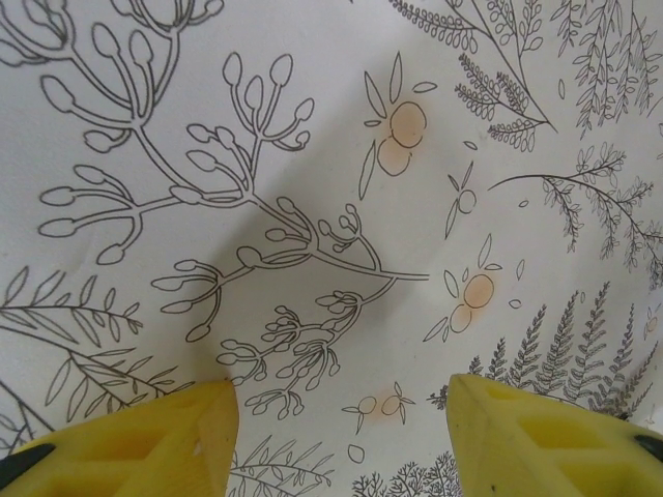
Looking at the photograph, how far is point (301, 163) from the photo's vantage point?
85 mm

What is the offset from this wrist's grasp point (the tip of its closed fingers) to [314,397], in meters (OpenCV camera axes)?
(-0.007, 0.004, 0.011)

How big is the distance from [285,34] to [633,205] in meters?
0.145

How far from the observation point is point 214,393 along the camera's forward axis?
0.280 feet

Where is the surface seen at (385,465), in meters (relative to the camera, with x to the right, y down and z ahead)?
(0.016, 0.068, 0.127)

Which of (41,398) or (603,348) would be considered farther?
(603,348)

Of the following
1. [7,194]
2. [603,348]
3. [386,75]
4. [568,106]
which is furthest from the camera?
[603,348]

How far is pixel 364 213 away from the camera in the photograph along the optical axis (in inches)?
3.78

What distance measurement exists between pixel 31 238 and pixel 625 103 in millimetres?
166

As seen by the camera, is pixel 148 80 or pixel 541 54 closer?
pixel 148 80

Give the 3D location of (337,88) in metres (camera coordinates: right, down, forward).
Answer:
(0.000, -0.034, 0.084)

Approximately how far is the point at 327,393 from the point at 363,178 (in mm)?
57

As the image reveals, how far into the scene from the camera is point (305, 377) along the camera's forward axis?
10.2 centimetres

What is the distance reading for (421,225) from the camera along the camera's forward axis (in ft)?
0.346

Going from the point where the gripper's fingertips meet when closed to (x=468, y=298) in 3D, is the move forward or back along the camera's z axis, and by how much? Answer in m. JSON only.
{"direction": "forward", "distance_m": 0.029}

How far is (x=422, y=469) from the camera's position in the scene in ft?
0.447

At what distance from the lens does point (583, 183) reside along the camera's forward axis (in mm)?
133

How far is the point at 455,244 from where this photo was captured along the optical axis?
11.3 centimetres

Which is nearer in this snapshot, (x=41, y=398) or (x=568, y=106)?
(x=41, y=398)

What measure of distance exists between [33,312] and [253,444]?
0.058 m

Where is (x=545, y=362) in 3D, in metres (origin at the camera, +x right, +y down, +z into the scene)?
(0.081, 0.044, 0.154)

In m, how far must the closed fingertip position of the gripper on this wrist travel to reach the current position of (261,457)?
0.029

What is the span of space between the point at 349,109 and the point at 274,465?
0.091 metres

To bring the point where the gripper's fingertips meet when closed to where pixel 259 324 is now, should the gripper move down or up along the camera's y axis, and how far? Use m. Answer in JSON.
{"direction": "up", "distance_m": 0.017}

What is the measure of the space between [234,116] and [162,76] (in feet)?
0.045

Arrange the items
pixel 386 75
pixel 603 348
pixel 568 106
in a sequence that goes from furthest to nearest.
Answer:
pixel 603 348 > pixel 568 106 > pixel 386 75

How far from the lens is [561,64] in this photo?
11.3cm
